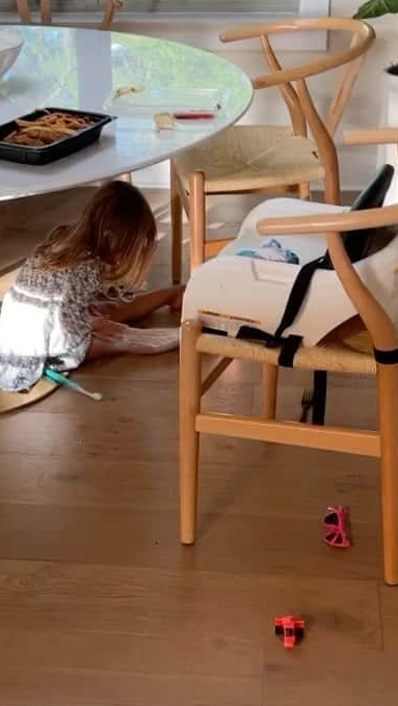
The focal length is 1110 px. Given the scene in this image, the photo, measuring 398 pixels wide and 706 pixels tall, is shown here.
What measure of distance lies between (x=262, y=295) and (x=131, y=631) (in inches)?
24.7

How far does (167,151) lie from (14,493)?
775mm

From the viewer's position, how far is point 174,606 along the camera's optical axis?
199 centimetres

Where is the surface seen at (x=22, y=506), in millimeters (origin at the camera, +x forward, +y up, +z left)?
(2269, -315, 363)

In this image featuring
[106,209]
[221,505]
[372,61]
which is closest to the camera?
[221,505]

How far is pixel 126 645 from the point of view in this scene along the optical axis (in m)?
1.90

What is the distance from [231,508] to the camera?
2257mm

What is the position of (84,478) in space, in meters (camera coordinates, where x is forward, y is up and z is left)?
(2.37, -0.27, 0.24)

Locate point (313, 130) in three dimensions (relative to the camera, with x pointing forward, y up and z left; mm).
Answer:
(2641, 520, -267)

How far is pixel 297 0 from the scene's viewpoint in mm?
3992

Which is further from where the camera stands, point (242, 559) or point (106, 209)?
point (106, 209)

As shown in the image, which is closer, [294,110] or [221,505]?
[221,505]

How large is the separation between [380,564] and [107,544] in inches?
20.6

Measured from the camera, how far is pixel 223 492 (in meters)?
2.31

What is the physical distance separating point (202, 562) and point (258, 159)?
3.72 ft

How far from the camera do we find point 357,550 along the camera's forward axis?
213 centimetres

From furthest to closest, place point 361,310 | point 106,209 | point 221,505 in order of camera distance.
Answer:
point 106,209 > point 221,505 > point 361,310

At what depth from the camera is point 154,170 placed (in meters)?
4.10

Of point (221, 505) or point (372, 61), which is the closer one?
point (221, 505)

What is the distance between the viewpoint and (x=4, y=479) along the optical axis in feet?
7.75

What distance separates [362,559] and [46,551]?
23.8 inches

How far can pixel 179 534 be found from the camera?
7.15 feet

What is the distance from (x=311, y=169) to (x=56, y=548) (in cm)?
114
